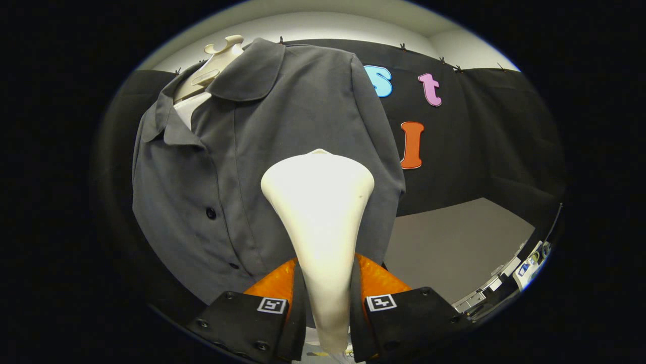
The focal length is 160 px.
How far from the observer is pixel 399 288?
71 millimetres
